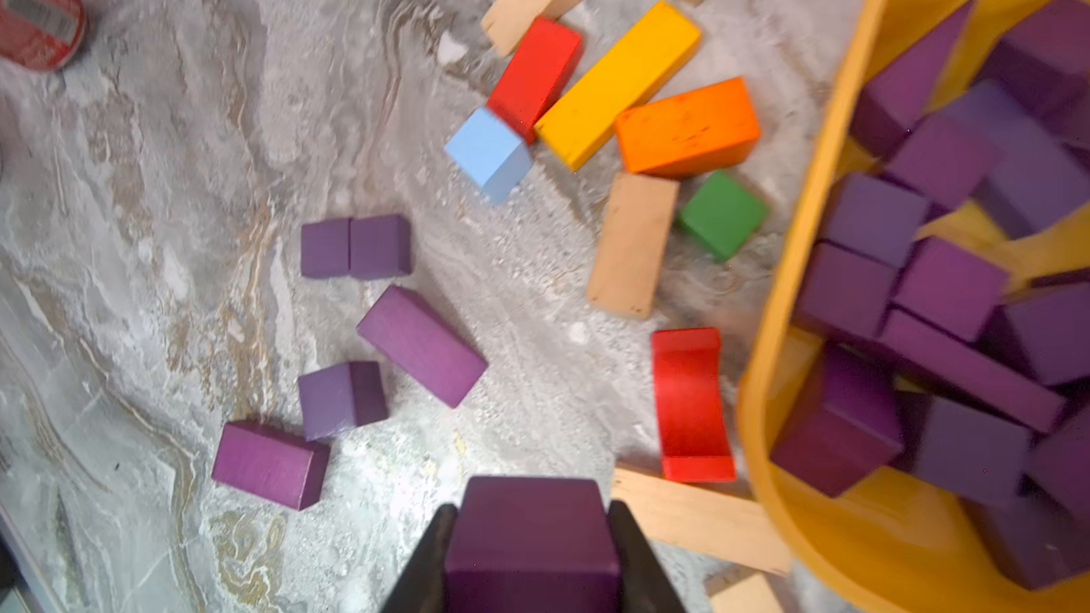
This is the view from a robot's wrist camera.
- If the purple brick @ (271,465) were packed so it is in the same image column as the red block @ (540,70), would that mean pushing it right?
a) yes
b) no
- a
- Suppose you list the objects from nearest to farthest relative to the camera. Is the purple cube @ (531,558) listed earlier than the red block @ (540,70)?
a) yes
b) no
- a
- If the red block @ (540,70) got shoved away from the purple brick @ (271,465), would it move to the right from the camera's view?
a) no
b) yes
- b
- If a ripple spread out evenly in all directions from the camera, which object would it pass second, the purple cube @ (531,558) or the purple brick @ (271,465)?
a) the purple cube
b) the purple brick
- b
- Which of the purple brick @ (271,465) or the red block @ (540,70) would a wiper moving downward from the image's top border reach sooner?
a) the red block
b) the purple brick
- a
